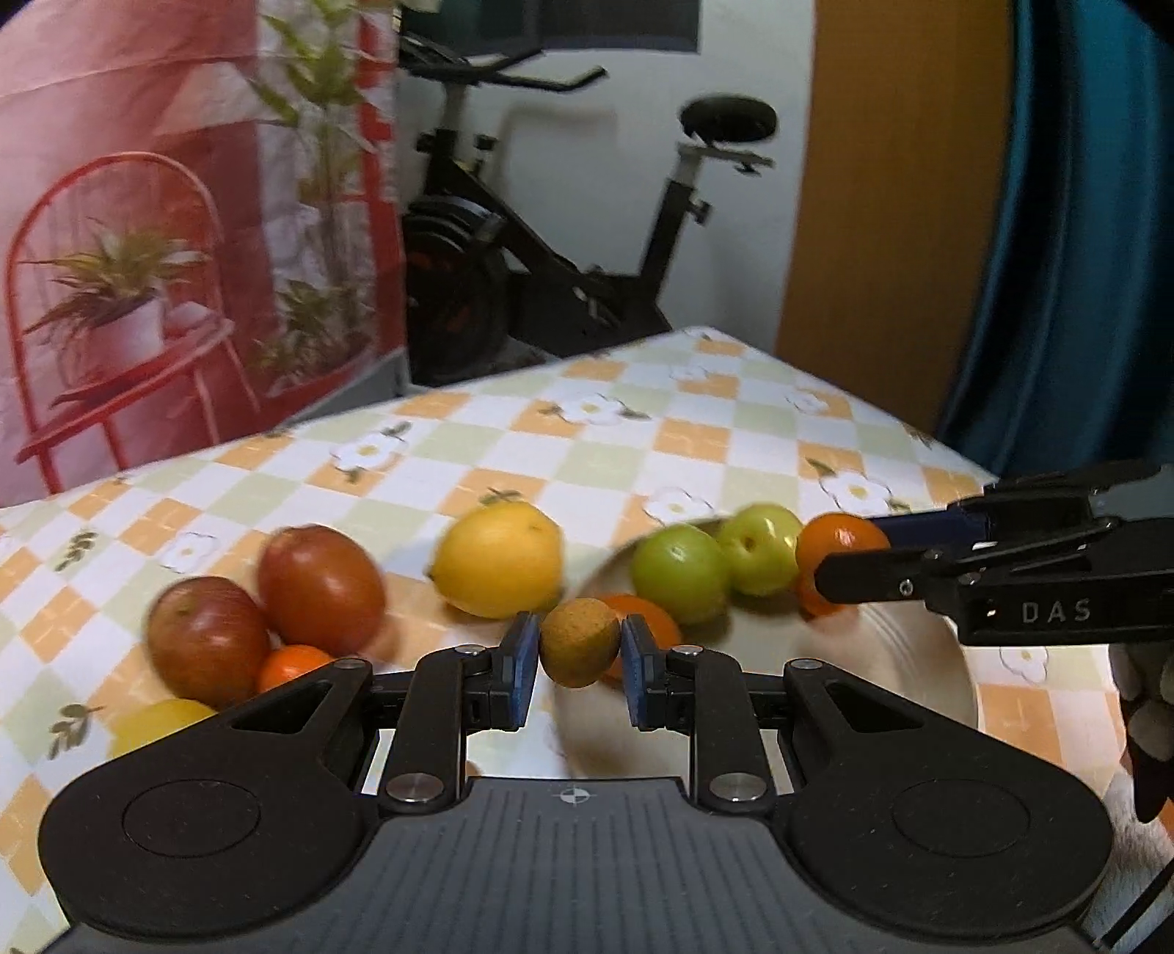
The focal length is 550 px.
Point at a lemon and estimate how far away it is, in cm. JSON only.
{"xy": [500, 558], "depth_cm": 24.0}
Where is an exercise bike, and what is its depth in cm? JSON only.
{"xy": [524, 245], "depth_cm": 119.4}
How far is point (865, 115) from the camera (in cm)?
56.9
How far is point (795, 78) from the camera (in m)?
0.966
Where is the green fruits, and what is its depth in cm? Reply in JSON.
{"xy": [683, 577], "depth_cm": 23.9}
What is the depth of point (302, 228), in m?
0.888
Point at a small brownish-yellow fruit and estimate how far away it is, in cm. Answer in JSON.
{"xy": [580, 643], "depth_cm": 15.0}
